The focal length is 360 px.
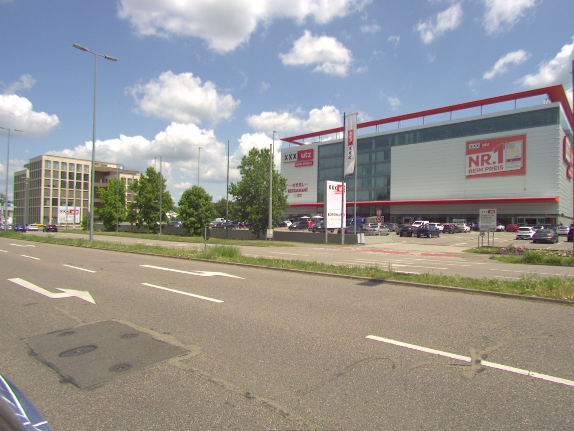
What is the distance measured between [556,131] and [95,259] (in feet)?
270

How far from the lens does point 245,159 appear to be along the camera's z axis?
39962mm

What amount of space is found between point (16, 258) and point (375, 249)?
22.1 metres

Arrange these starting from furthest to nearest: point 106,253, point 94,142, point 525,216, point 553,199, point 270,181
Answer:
point 525,216 > point 553,199 > point 270,181 > point 94,142 > point 106,253

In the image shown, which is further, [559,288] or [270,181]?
[270,181]

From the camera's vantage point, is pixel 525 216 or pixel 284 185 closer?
pixel 284 185

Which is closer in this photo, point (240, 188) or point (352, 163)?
point (352, 163)

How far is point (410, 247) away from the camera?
3004 cm

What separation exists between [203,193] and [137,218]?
46.6ft

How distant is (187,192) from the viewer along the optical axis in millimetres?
47866

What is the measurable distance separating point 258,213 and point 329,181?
31.0ft

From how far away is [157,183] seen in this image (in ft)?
190

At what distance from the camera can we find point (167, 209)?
186ft

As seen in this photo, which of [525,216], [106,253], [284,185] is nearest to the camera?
[106,253]

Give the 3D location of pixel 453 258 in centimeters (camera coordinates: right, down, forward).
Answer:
(980, 244, 2090)

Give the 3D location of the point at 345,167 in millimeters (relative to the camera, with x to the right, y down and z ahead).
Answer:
(5072, -4051, 30755)

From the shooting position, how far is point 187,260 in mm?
13721

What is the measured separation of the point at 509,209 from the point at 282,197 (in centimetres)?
5773

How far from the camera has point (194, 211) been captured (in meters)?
47.9

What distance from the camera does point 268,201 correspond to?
3715 centimetres

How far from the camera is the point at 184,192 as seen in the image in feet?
160

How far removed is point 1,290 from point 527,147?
85.3 metres

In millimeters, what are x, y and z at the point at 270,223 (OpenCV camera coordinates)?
(-1670, 755, 36328)
